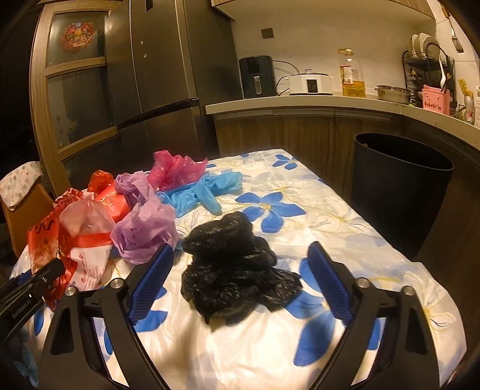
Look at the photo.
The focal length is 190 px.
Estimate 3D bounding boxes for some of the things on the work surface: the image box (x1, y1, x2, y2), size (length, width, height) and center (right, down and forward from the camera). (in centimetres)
- black plastic bag: [182, 212, 302, 323]; [9.5, 5.1, 6.9]; [0.0, 5.9, 13.2] cm

